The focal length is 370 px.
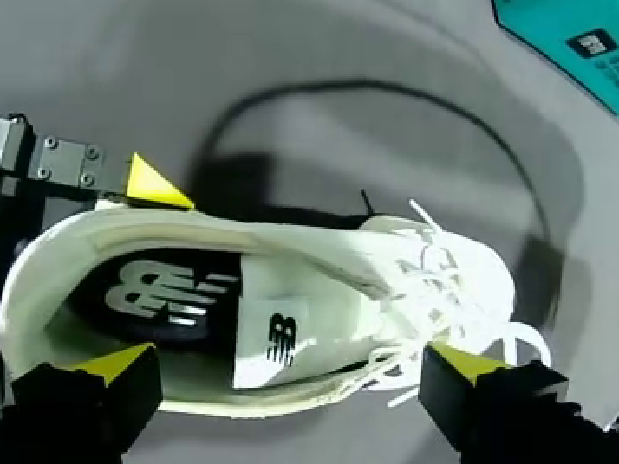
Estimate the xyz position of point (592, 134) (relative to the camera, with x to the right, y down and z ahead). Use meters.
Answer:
(0.404, -0.133, 0.394)

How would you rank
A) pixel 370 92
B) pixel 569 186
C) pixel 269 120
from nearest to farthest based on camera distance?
pixel 269 120
pixel 370 92
pixel 569 186

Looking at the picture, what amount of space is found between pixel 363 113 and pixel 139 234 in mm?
181

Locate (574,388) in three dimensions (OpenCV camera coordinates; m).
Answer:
(0.396, 0.234, 0.404)

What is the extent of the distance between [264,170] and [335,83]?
0.08 m

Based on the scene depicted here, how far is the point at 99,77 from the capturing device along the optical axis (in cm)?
17.8

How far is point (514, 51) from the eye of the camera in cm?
31.9

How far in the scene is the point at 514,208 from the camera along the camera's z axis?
0.31 m

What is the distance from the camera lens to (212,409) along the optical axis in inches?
4.83

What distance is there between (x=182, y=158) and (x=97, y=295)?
93 mm

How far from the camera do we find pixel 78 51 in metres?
0.17

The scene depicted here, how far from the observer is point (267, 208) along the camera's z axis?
0.22 meters

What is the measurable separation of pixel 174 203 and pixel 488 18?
0.36 meters

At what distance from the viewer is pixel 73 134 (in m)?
0.17

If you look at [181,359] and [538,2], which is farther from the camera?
[538,2]

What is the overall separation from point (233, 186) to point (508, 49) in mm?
325

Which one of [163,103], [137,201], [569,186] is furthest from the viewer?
[569,186]

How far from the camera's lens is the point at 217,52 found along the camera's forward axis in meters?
0.20

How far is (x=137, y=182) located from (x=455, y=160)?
237mm

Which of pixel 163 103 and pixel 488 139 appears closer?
pixel 163 103

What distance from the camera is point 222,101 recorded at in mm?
208

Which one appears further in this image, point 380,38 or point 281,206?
point 380,38

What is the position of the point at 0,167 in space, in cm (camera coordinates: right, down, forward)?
(-12.3, -2.5, 10.7)
